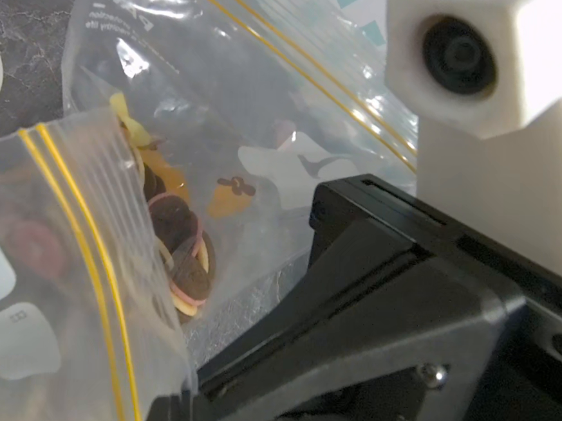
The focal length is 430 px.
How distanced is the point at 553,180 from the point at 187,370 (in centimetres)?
9.8

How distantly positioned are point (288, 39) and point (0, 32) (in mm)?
177

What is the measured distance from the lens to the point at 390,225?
147mm

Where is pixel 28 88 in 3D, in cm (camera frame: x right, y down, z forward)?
(-15.1, -6.9, 22.9)

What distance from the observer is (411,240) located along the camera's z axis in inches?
5.58

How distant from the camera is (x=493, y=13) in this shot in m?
0.094

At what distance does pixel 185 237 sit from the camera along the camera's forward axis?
24.3 centimetres

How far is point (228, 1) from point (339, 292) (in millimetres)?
104

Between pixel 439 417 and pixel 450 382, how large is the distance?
1.3 centimetres

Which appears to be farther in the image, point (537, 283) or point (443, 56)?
point (537, 283)

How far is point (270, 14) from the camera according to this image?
16.7 centimetres

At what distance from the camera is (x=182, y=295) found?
0.236 m

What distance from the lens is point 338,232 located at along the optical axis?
164 millimetres

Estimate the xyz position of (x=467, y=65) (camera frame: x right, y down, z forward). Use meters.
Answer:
(0.040, -0.031, 0.107)

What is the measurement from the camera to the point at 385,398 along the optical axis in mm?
136

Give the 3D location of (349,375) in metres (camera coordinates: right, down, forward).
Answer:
(0.015, 0.038, 0.117)

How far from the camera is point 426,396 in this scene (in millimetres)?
128

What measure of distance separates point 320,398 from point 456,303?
0.045m

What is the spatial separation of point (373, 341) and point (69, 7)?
0.926 feet

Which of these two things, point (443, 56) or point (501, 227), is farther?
point (501, 227)
